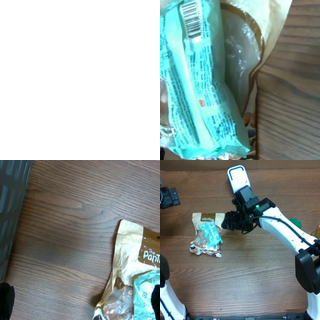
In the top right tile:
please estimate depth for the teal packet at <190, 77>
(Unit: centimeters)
Around 17.6 cm.
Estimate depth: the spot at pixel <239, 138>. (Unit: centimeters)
Around 17.4 cm.
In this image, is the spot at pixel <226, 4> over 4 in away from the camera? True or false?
True.
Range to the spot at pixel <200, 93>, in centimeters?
Around 17.2 cm.
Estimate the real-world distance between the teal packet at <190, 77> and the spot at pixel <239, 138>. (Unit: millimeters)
Around 55 mm.
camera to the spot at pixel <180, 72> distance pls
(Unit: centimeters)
Around 17.7 cm.
